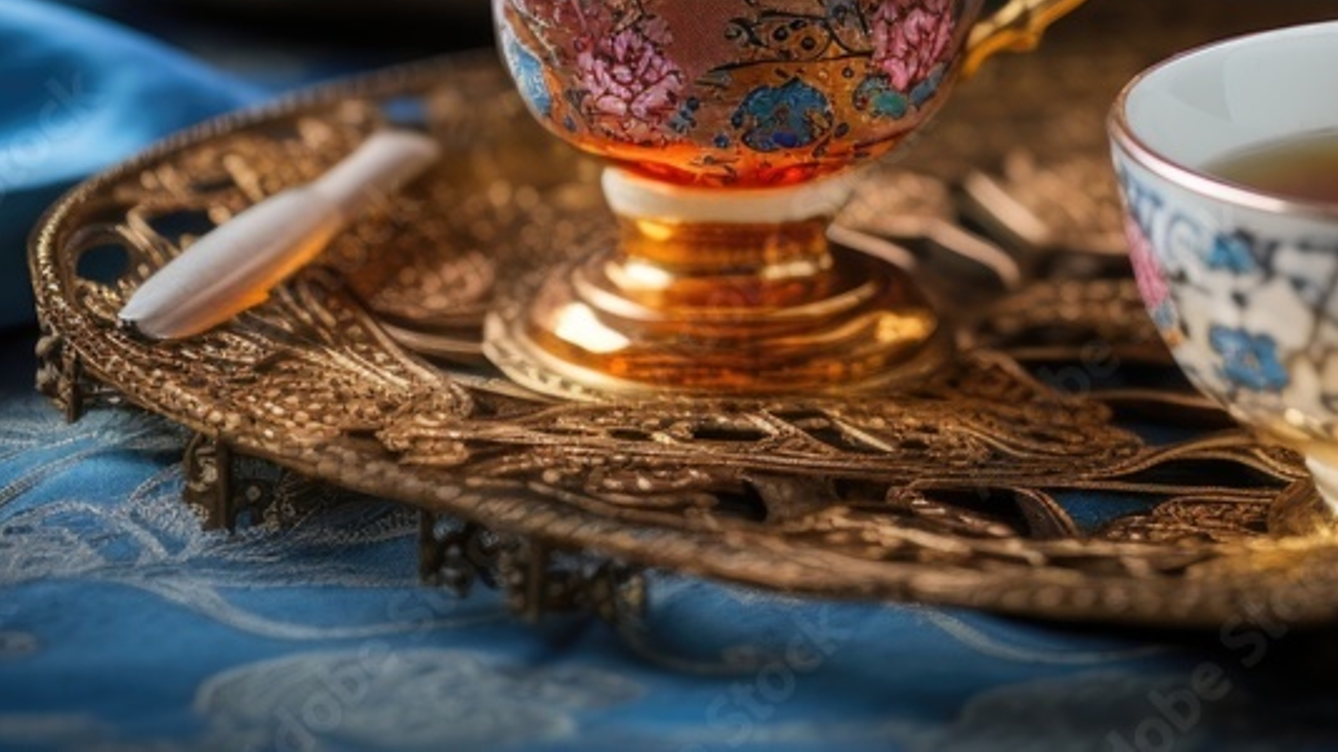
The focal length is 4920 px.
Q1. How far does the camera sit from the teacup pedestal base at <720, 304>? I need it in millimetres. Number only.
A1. 638

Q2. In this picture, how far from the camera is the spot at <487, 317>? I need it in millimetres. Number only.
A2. 646

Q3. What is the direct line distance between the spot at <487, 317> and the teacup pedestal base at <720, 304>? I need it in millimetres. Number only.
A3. 32

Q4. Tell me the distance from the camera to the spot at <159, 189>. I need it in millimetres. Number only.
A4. 661

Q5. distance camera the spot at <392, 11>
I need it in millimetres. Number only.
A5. 758

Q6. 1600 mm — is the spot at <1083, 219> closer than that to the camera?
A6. yes

